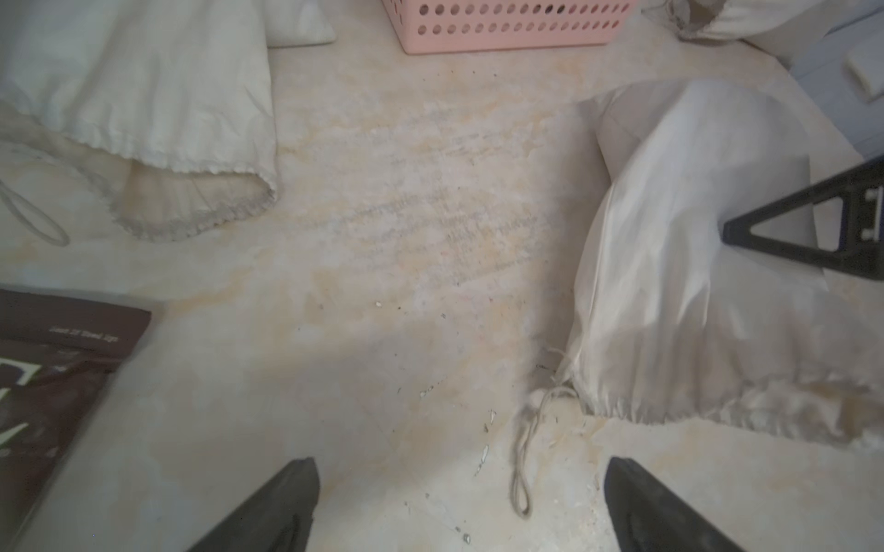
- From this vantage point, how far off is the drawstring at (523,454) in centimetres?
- 19.2 cm.
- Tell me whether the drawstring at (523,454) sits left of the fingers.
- no
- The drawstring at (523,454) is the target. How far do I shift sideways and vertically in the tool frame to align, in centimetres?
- Right by 4.4 cm, then down by 8.3 cm.
